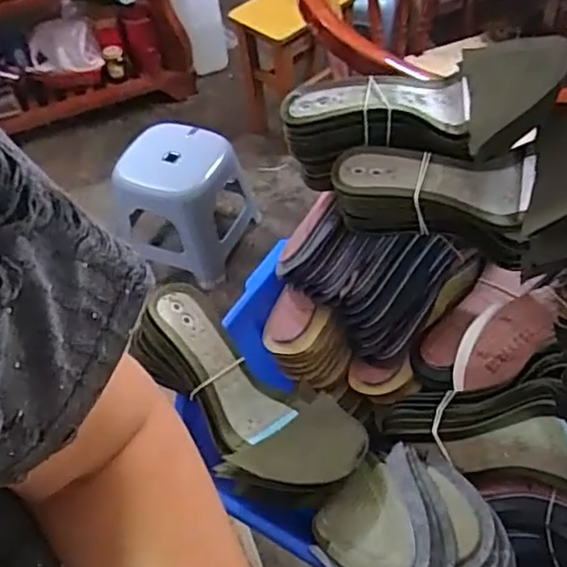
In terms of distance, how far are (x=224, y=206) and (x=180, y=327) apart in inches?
52.98

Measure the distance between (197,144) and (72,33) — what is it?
75.9cm

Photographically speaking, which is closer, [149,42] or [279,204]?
[279,204]

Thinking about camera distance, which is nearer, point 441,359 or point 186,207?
point 441,359

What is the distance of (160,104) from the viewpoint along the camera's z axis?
2.26m

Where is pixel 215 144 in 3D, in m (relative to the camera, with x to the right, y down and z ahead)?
(-0.176, -0.361, 1.651)

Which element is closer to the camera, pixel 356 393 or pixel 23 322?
pixel 23 322

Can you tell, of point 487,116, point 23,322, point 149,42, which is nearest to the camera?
point 23,322

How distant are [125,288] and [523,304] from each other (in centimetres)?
45.7

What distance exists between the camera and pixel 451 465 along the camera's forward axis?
1.706ft

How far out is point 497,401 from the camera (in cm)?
51.0

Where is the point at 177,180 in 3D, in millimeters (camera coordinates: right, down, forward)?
(-271, -263, 1621)

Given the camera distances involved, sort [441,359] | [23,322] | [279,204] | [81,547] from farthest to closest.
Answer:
[279,204]
[441,359]
[81,547]
[23,322]

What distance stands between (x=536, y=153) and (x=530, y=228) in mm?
85

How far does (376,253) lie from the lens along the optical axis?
633 millimetres

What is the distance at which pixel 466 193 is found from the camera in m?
0.55

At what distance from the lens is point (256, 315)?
0.71 m

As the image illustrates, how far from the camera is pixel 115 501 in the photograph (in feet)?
0.97

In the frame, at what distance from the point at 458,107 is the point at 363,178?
0.11 m

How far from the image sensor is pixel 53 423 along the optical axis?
0.24 metres

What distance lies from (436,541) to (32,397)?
371 millimetres

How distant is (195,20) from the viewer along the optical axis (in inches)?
88.36

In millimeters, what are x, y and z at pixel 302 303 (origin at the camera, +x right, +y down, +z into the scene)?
(22, 23, 680)
